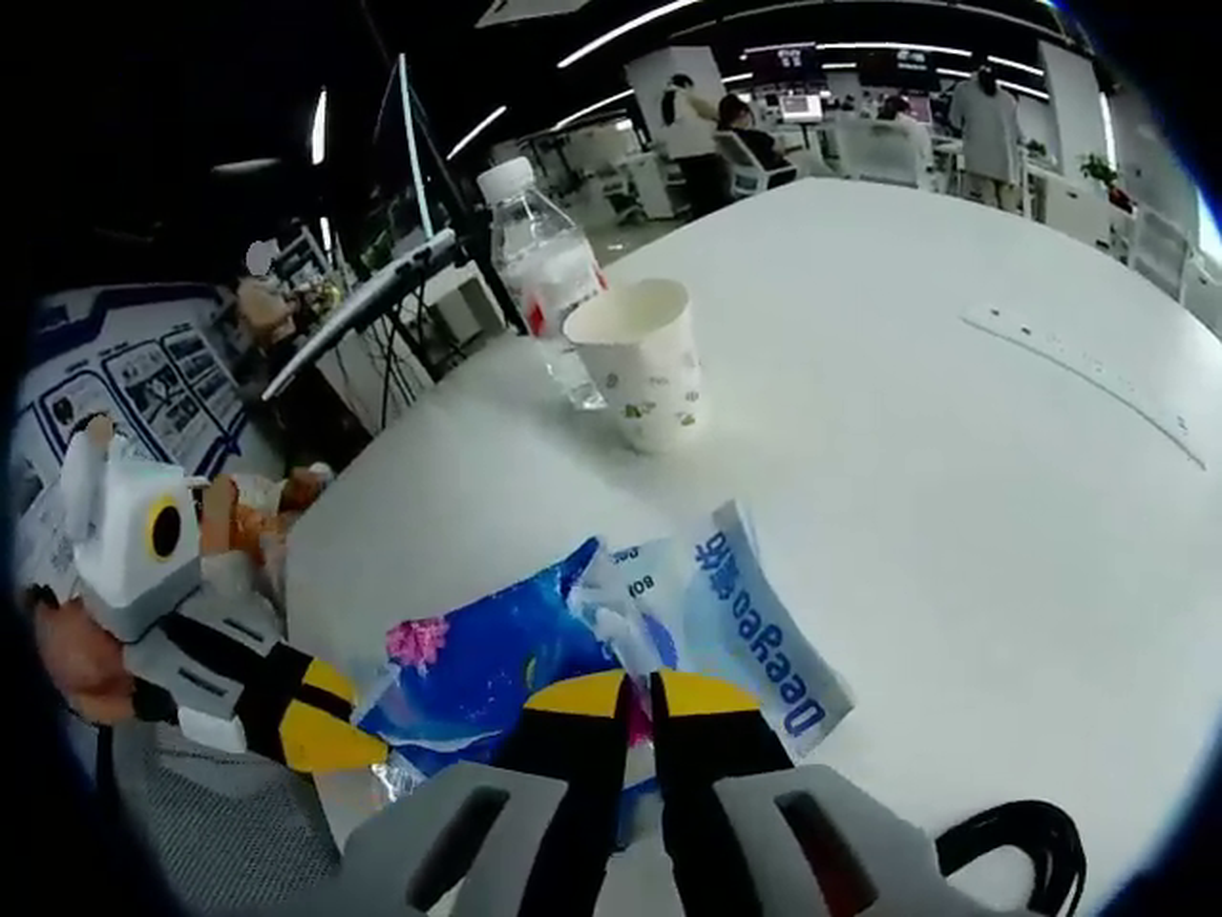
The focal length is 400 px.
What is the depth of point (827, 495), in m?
0.176
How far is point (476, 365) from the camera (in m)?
0.419
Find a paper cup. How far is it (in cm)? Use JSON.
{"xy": [634, 342], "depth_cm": 16.6}
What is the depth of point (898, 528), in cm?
15.2
